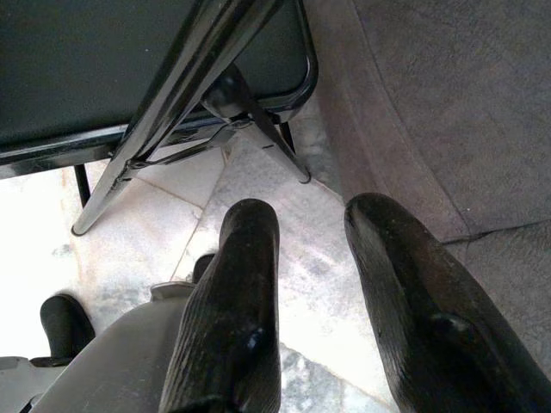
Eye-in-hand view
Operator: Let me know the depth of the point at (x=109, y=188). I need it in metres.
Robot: Approx. 0.320 m
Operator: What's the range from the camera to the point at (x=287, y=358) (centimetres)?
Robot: Approx. 63.4 cm
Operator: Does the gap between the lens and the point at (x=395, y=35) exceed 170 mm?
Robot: Yes
